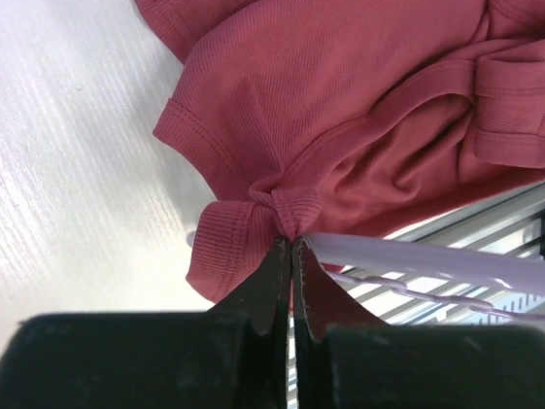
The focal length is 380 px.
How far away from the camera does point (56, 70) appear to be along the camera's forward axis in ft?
0.62

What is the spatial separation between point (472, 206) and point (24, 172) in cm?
32.9

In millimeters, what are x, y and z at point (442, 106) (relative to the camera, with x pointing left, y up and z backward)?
(-112, 64, -242)

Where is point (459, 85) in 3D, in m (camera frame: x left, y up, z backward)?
(-0.111, 0.071, -0.218)

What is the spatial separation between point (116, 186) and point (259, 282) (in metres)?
0.15

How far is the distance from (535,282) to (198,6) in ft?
0.62

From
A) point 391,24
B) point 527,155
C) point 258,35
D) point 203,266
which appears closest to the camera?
point 203,266

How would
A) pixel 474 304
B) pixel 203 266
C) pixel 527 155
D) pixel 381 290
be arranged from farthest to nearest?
pixel 474 304
pixel 381 290
pixel 527 155
pixel 203 266

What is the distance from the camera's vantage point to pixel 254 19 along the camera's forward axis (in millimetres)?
178

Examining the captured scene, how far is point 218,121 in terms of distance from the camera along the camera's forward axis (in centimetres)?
18.9

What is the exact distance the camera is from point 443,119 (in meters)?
0.25

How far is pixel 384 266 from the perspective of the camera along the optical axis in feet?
0.47

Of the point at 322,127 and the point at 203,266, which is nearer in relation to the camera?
the point at 203,266

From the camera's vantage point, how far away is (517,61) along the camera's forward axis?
8.61 inches

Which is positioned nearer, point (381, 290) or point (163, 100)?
point (163, 100)

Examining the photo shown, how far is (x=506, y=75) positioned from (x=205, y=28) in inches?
6.73

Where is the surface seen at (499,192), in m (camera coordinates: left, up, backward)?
(-0.169, 0.009, -0.273)

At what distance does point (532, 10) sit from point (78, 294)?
320 mm

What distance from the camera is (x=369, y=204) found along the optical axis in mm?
276

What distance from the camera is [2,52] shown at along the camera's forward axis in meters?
0.18

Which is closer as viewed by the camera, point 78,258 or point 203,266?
point 203,266

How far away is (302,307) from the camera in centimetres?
8.0

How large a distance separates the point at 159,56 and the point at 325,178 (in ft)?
0.37
